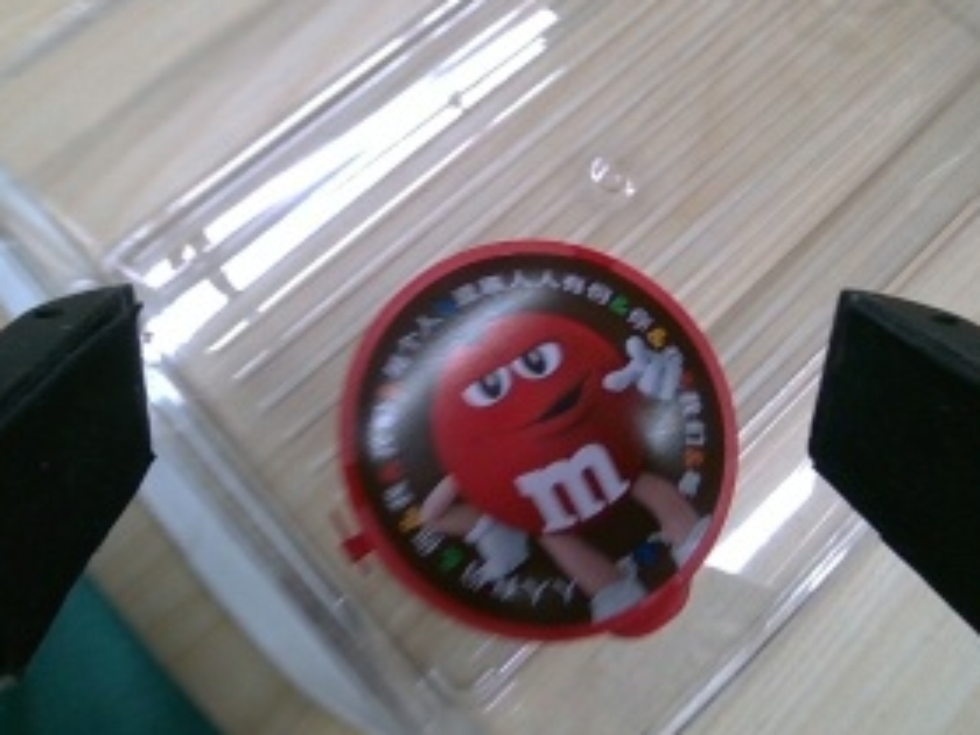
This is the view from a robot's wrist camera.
depth reading for the round red candy tin near x=537, y=425 ... 12.1 cm
the round red candy tin near x=537, y=425 width ... 6.3 cm
